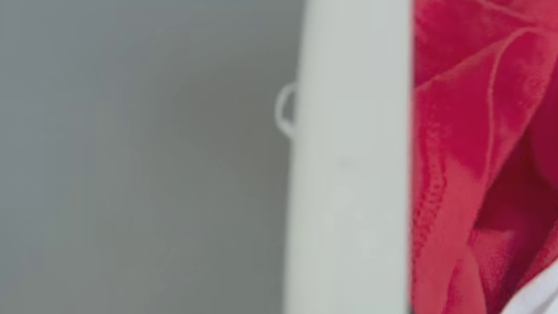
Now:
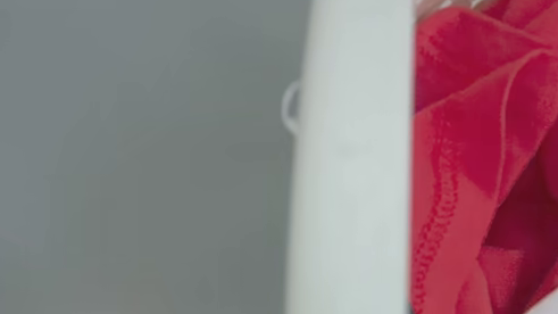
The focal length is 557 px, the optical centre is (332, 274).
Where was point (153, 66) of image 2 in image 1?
[134, 163]
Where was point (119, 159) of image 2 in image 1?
out of view
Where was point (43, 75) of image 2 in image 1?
out of view
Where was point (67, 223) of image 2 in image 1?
out of view
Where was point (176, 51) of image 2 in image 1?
[176, 133]
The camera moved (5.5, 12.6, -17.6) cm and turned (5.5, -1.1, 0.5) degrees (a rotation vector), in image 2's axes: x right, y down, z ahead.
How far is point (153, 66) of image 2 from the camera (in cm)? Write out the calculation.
In image 1: (134, 163)
Lens distortion: small
With the camera's turn undone = (134, 163) rotated by (-5.5, 1.1, -0.5) degrees = (148, 220)
Disparity in y = 220 - 66 = 154 px
Pixels from centre = 220 - 274 = -54 px
Depth = (focal length * move down - pixels from centre * move ahead) / disparity = (557 * 12.6 - (-54) * (-17.6)) / 154 = (7018.2 - 950.4) / 154 = 6067.8 / 154 = 39.4 cm
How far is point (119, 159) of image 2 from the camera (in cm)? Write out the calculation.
In image 1: out of view, so can't triangulate
Depth by eye ~ 38.7 cm
